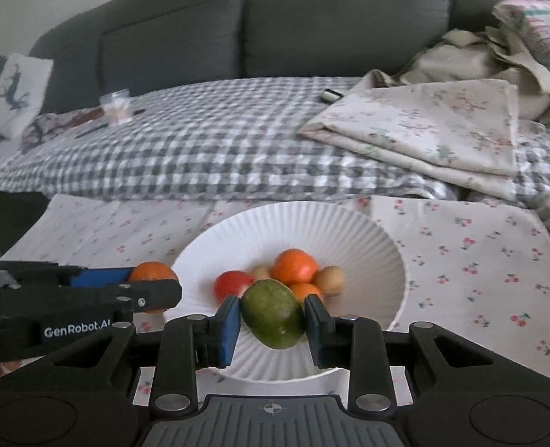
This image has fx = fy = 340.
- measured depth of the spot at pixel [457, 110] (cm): 46
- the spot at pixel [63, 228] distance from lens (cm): 51
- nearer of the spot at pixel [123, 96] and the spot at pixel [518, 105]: spot at pixel [518, 105]
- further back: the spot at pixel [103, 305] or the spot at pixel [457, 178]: spot at pixel [457, 178]
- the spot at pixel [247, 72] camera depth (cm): 92
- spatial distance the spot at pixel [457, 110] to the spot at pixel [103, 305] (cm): 53
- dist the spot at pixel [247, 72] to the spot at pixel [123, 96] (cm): 38
